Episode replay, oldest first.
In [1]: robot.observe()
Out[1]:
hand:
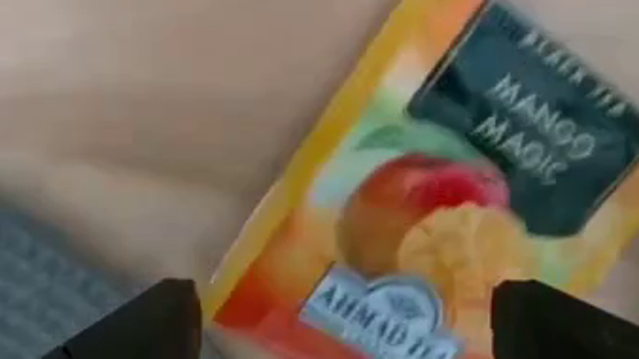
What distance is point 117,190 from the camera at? ~104 mm.
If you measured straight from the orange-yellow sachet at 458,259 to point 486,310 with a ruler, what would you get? ~13 mm.
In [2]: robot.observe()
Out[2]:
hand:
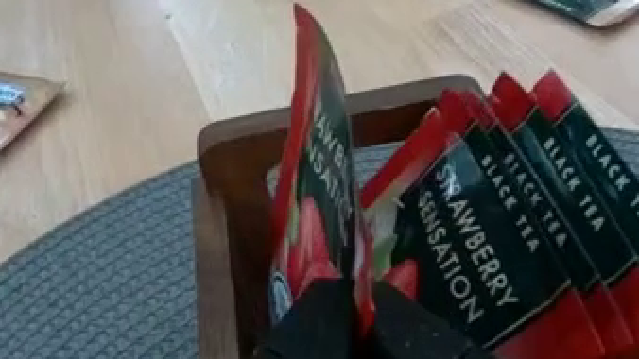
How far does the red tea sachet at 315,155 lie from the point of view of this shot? ~114 mm.
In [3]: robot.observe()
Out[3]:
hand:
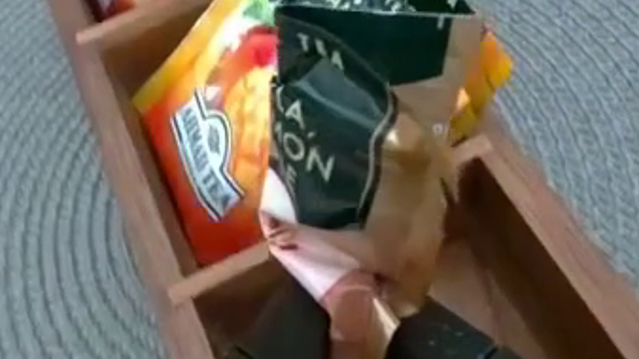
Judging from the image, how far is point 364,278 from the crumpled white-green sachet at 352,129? ~20 mm.
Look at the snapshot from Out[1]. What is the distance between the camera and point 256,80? ~102 mm.
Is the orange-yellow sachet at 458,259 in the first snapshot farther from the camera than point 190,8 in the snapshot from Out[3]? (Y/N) N.
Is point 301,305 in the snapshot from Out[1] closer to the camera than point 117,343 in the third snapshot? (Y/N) Y.
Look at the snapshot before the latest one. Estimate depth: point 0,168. ~241 mm.
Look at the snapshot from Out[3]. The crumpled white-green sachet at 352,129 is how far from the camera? ~79 mm.
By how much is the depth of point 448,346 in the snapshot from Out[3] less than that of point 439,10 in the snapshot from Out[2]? 223 mm.
